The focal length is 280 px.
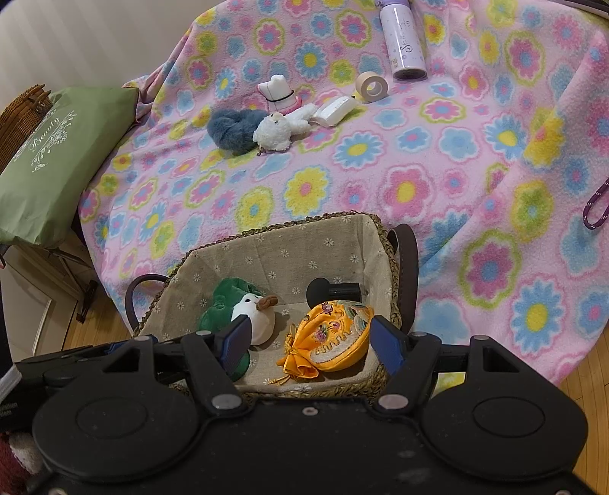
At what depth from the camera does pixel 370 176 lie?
292 millimetres

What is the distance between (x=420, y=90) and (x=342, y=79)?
15.9 centimetres

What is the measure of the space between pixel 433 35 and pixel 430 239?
0.400m

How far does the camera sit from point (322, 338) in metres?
0.216

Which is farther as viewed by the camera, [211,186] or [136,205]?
[136,205]

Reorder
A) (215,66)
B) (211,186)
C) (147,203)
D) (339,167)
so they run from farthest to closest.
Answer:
(215,66), (147,203), (211,186), (339,167)

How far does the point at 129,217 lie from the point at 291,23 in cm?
47.7

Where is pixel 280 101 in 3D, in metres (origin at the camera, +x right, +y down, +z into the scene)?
(-0.054, -0.256, 0.433)

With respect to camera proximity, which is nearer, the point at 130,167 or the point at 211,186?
the point at 211,186

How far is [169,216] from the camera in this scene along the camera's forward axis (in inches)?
15.05

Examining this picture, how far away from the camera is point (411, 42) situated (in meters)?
0.363

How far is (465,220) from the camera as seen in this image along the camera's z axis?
0.235 m

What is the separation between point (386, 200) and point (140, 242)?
1.201 ft

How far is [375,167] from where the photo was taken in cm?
29.6

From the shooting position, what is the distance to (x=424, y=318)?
244 mm

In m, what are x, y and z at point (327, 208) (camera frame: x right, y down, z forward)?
(0.016, -0.046, 0.295)

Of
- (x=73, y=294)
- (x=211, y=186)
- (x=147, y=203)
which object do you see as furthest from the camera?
(x=73, y=294)

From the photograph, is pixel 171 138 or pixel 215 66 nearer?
pixel 215 66

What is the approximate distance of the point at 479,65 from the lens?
281mm

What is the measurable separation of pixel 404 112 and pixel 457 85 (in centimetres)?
11.8

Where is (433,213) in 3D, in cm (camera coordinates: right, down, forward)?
(11.4, -3.7, 24.9)

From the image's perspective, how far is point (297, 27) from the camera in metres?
0.417

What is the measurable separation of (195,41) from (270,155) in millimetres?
359
